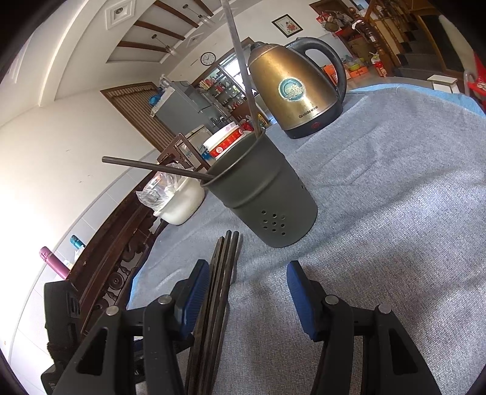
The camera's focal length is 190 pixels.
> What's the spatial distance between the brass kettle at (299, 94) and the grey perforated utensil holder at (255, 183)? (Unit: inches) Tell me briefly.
~10.6 inches
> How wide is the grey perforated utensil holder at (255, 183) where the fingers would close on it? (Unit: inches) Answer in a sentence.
That'd be about 2.7 inches.
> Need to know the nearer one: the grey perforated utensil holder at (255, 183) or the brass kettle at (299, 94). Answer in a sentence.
The grey perforated utensil holder is nearer.
